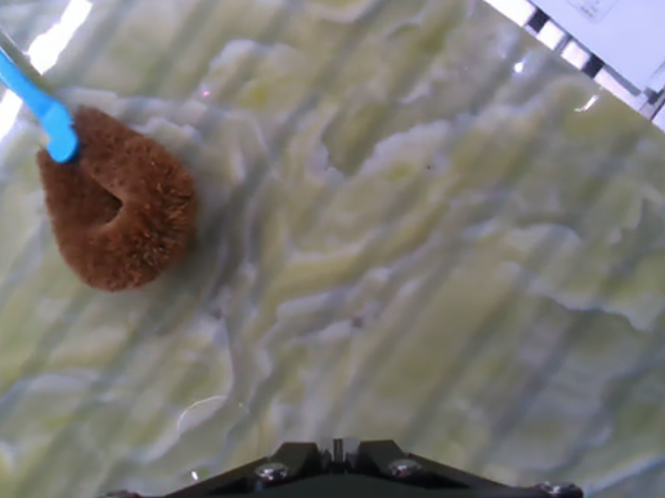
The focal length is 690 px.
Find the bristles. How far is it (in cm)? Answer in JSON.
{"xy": [120, 206], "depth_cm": 36.4}
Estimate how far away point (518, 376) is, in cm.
39.3
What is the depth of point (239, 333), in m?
0.401
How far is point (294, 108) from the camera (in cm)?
39.7
